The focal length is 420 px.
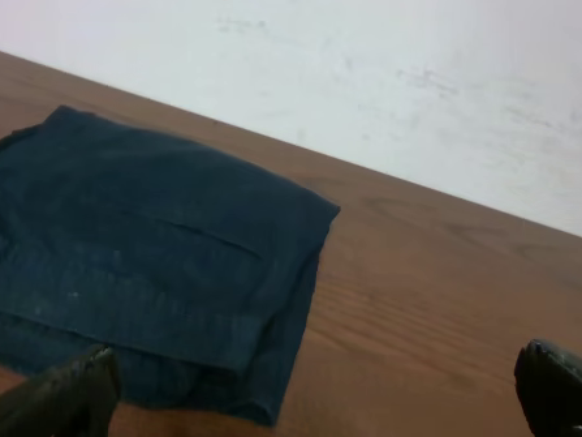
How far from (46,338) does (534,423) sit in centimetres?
24.8

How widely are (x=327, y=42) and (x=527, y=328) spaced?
0.40m

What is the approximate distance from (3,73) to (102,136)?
0.989 ft

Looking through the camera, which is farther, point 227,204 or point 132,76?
point 132,76

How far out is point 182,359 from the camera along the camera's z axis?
0.24 m

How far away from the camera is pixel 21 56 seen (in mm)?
612

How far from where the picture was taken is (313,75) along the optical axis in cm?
55.2

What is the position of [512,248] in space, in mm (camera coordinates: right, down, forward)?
(283, 38, 521)

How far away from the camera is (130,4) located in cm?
54.7

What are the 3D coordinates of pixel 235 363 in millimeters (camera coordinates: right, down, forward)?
(-32, 85, 251)

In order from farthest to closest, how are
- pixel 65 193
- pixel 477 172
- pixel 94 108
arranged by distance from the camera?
pixel 477 172 → pixel 94 108 → pixel 65 193

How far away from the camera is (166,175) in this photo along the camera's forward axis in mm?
352

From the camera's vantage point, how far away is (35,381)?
0.248ft

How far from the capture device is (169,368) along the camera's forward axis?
0.804ft

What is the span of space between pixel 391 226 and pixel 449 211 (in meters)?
0.12

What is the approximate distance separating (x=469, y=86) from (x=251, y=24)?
28.7 centimetres

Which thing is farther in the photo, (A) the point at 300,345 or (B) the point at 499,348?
(B) the point at 499,348

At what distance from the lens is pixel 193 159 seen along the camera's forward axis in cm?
38.2

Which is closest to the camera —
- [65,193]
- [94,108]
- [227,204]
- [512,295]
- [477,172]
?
[65,193]

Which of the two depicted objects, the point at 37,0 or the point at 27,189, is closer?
the point at 27,189

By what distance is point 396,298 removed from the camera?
0.39 metres

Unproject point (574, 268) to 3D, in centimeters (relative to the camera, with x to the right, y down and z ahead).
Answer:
(36.8, 6.4, 52.1)

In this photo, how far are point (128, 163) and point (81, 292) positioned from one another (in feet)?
0.41
